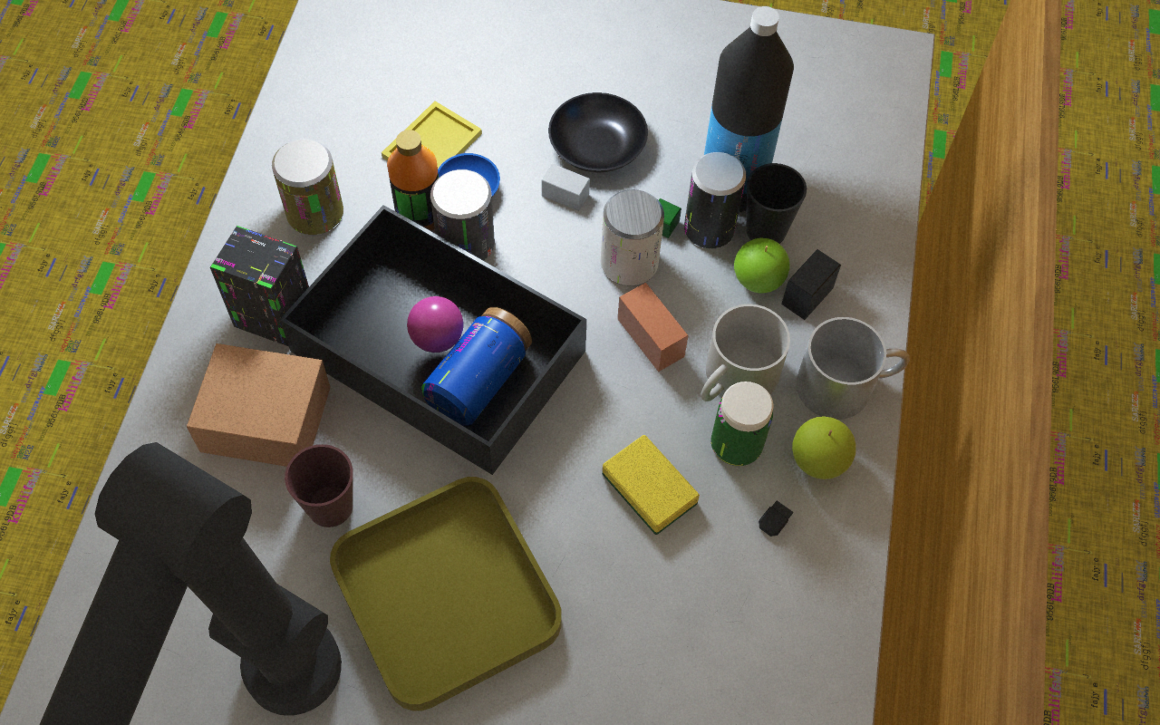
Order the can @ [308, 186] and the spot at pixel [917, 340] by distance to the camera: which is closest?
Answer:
The can @ [308, 186].
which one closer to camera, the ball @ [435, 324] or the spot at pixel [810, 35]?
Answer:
The ball @ [435, 324].
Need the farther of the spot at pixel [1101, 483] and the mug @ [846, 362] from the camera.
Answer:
The spot at pixel [1101, 483].
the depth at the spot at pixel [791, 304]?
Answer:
Approx. 1.64 m.
